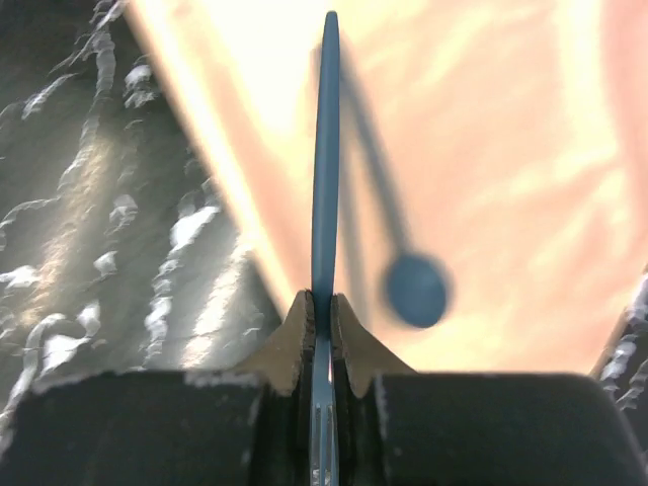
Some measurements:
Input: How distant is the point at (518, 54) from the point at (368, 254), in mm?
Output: 147mm.
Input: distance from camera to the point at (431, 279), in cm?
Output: 25.0cm.
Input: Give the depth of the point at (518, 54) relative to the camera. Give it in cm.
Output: 22.9cm.
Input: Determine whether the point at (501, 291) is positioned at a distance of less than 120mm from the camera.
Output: No.
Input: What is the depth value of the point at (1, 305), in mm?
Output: 224mm.
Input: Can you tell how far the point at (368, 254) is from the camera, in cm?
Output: 24.3cm.
